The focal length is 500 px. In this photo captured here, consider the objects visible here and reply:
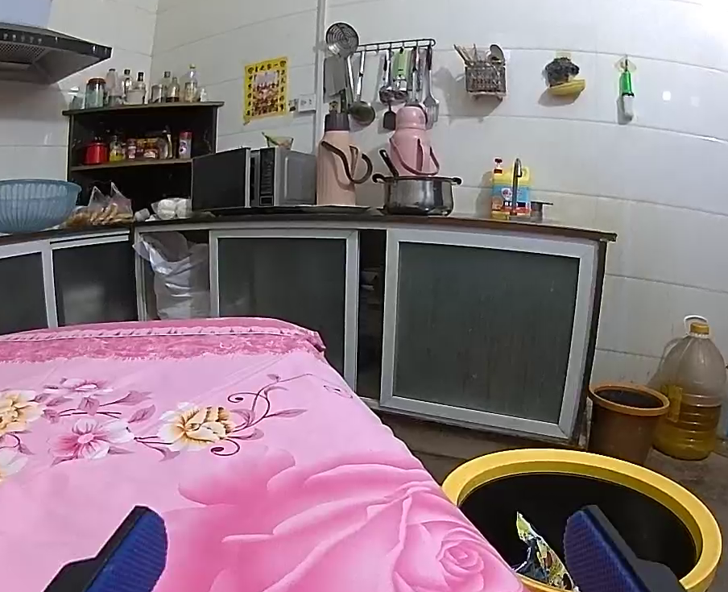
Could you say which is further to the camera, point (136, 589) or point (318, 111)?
point (318, 111)

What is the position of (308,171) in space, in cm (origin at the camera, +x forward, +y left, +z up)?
(207.4, 23.4, 53.6)

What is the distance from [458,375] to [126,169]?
80.12 inches

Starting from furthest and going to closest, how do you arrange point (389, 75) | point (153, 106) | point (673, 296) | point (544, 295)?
point (153, 106), point (389, 75), point (673, 296), point (544, 295)

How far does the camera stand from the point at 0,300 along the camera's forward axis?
54.91 inches

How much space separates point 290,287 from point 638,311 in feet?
4.297

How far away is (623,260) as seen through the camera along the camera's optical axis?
170.9 cm

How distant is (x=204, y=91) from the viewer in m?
2.396

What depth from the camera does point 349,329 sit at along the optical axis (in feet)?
5.255

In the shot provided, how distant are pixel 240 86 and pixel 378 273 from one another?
55.36 inches

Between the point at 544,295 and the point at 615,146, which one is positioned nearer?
the point at 544,295

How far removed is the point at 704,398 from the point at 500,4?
171.3cm

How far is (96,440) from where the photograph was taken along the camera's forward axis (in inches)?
15.53

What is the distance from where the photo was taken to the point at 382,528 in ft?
0.928

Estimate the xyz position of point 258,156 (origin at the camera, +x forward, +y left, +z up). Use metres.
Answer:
(1.889, 0.412, 0.561)

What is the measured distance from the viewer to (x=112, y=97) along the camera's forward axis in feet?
7.337

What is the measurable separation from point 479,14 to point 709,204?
1180mm

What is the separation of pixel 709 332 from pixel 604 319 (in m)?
0.430

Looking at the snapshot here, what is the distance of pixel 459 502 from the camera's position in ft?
1.378

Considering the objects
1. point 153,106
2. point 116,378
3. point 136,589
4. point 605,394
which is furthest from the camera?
point 153,106

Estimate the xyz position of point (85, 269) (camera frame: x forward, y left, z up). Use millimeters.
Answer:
(1776, 1117, 141)

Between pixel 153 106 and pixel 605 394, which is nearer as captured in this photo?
pixel 605 394

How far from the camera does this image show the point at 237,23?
226.8 cm
